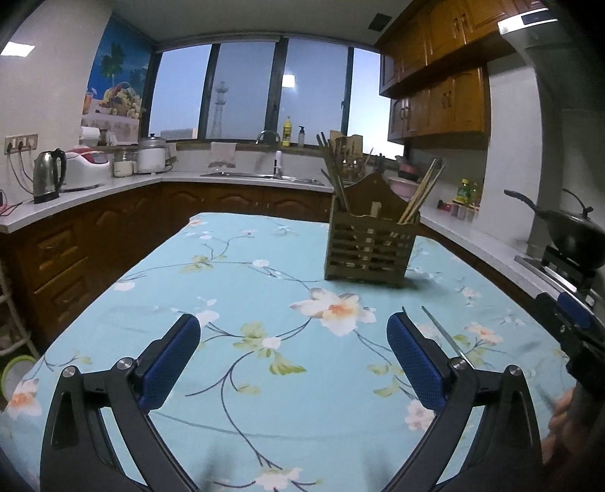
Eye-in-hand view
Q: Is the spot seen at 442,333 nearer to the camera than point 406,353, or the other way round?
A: Point 406,353.
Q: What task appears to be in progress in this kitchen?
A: Handling chopsticks near a holder
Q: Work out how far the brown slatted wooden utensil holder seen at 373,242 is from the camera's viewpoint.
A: 357 mm.
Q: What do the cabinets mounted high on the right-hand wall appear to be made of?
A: The cabinets appear to be made of wood.
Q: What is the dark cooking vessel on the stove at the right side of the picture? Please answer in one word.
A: Wok
